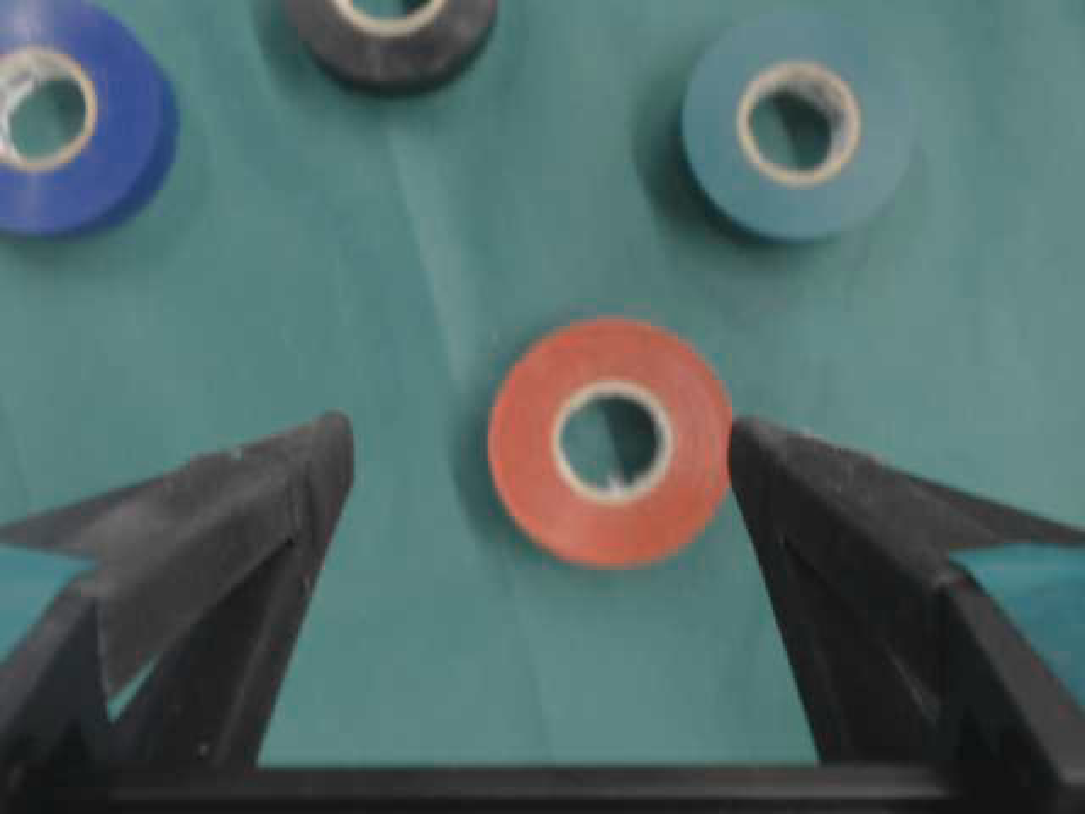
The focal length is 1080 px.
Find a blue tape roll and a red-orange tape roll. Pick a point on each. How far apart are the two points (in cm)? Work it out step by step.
Blue tape roll: at (804, 55), depth ≈ 33.6 cm
Red-orange tape roll: at (619, 526), depth ≈ 32.1 cm
Gap in the image plane ≈ 15.7 cm
Depth gap = 33.6 - 32.1 = 1.5 cm
Straight-line distance = √(gap in the image plane² + depth gap²) = √(15.7² + 1.5²) = 15.8 cm
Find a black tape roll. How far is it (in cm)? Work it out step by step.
Pixel: (412, 51)
Opposite edges: (307, 45), (482, 45)
Apparent size = 482 - 307 = 175 px
Real size ≈ 5.3 cm
Depth = focal length · real size / apparent size = 1080 · 5.3 / 175 = 32.7 cm
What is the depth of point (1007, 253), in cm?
34.9
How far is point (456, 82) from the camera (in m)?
0.348
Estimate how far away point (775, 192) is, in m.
0.333
